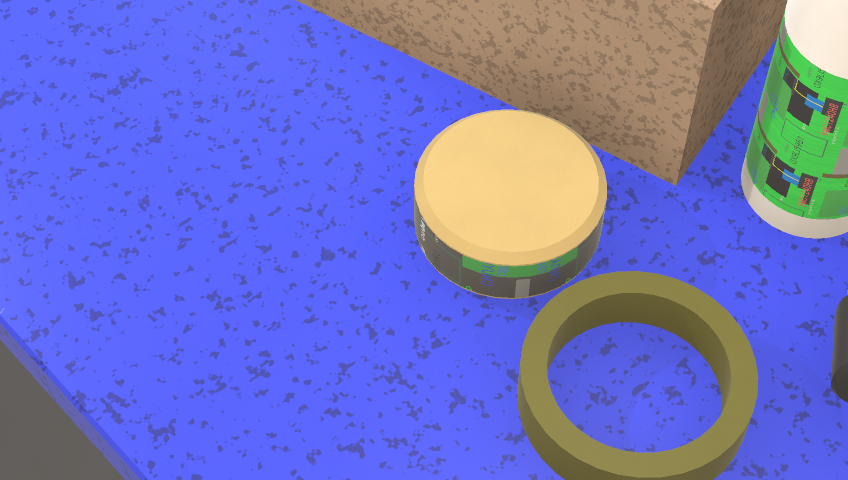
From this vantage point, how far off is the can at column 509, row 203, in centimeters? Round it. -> 71
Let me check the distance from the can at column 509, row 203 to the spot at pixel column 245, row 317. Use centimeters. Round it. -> 13
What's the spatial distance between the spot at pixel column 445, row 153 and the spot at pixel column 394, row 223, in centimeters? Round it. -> 4
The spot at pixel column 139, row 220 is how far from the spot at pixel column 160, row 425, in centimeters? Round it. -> 11
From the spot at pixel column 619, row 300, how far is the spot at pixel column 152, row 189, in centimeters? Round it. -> 22
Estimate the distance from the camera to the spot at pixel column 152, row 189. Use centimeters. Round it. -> 76
